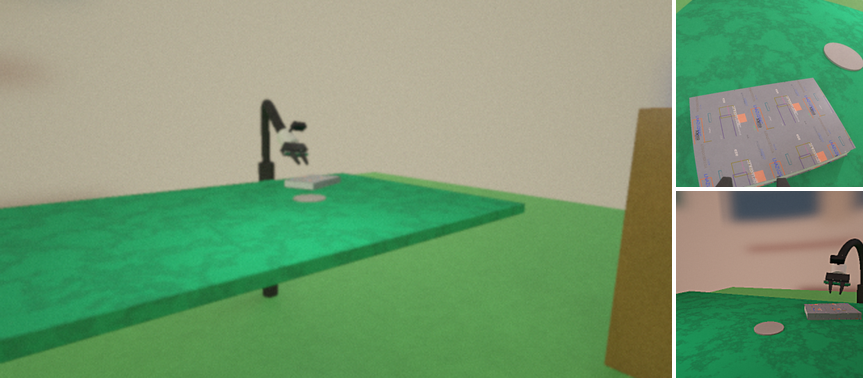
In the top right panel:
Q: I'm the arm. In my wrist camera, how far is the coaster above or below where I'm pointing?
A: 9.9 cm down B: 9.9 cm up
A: B
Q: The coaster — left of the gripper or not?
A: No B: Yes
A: A
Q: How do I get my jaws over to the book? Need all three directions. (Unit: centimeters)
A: 0.7 cm to the right / 0.5 cm up / 8.3 cm forward.
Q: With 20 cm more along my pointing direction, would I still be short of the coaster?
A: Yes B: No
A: A
